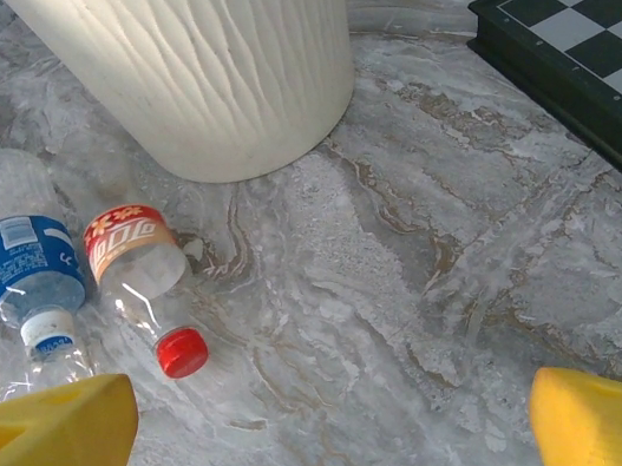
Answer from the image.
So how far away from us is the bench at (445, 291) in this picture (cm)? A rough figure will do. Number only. 31
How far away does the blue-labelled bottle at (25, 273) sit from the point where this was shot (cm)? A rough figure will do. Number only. 33
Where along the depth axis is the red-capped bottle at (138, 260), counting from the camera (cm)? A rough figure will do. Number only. 32
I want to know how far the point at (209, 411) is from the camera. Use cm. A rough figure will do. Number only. 31
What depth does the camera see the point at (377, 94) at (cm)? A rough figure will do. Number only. 42
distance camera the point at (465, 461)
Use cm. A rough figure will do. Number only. 26
